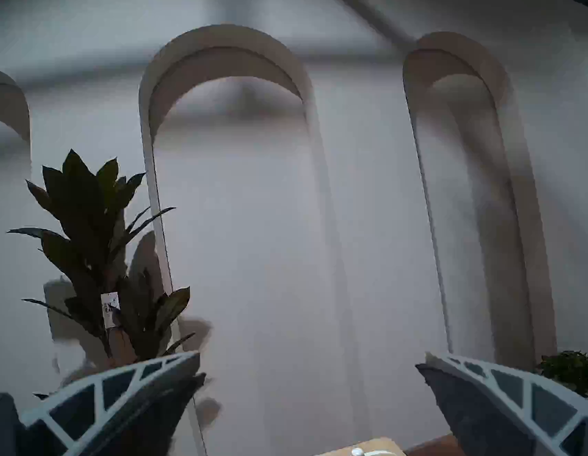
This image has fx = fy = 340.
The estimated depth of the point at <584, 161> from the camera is 77.8 in.
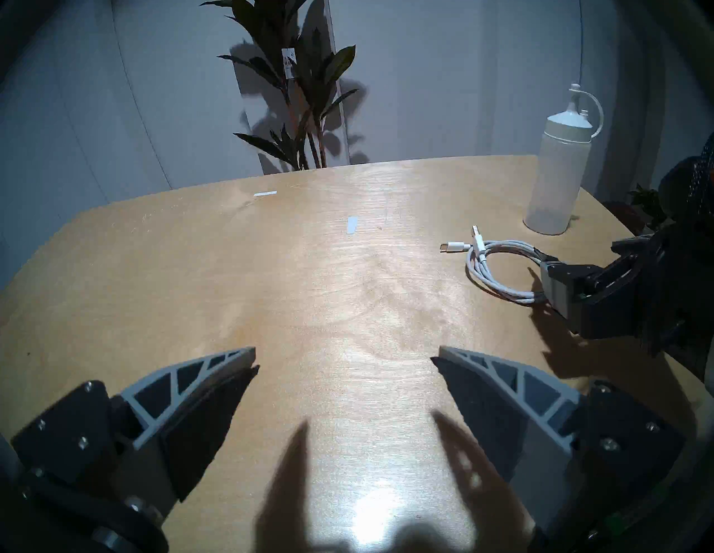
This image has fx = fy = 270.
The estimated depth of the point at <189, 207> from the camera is 19.9 in.
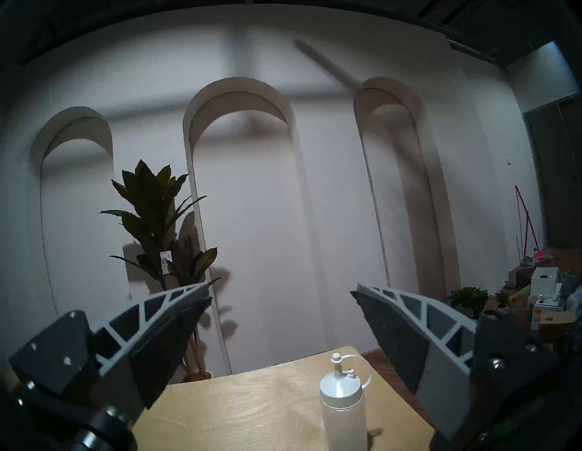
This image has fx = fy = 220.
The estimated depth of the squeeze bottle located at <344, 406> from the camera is 8.3 in.
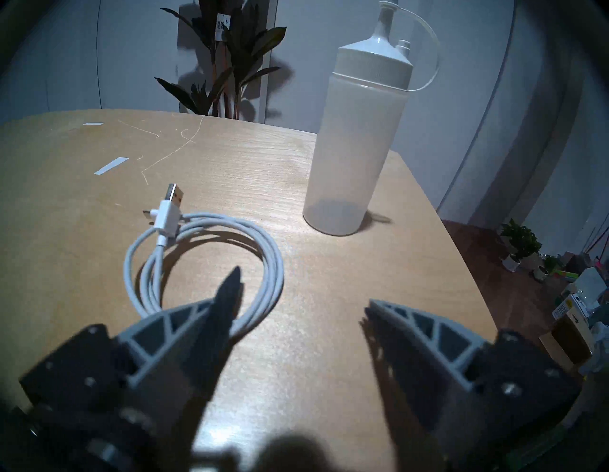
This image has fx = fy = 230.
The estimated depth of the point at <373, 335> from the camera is 4.8 in.
